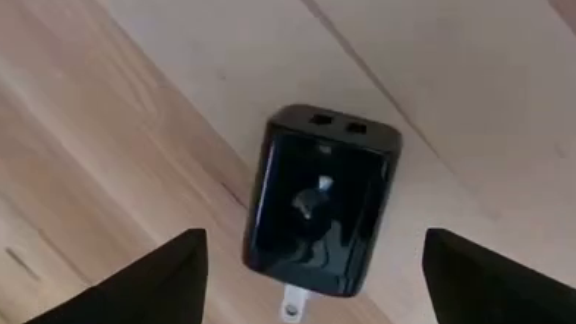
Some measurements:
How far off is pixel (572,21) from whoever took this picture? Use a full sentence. Relative to the camera, pixel (572,21) sits at a depth of 11.7 cm.
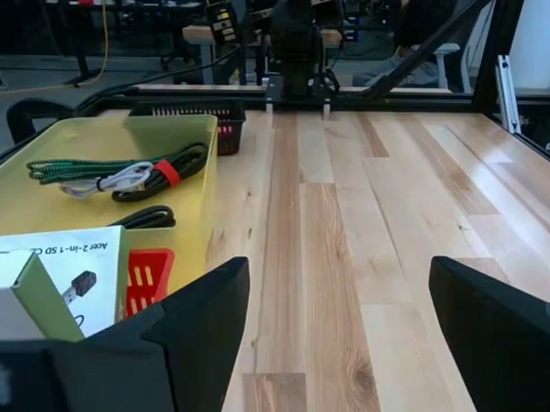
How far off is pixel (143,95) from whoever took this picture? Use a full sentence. Relative to the camera, pixel (143,95) sits at a depth of 75.8 cm.
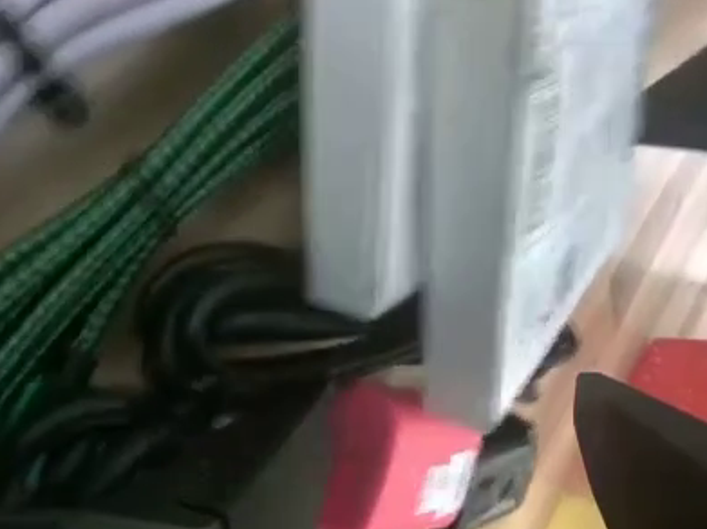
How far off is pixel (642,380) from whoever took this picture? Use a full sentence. Relative to the camera, pixel (642,380) sits at a depth of 32.6 cm.
